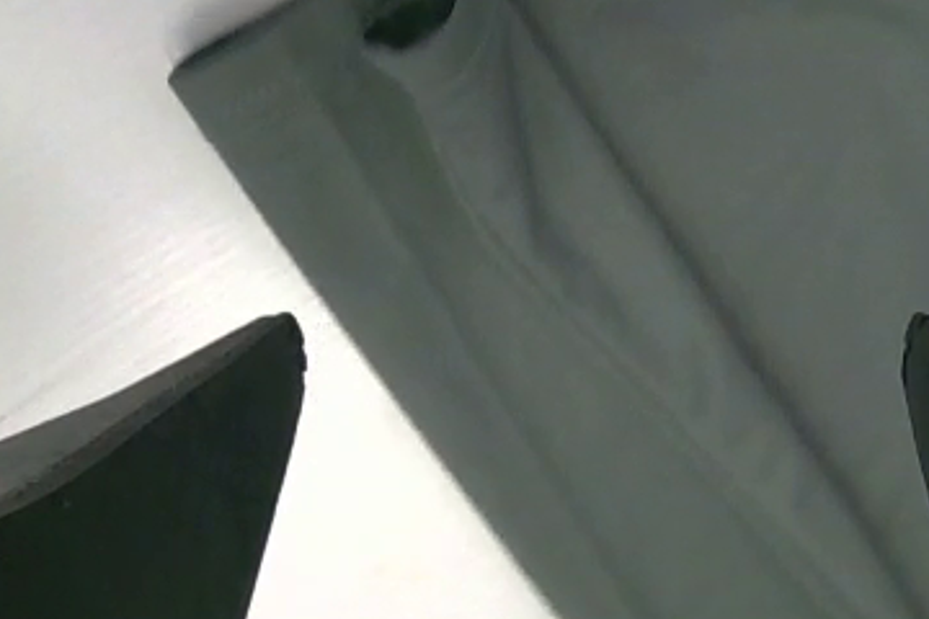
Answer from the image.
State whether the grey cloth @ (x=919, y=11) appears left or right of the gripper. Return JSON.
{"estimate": "right"}
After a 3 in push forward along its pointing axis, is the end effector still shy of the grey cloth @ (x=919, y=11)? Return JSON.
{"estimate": true}
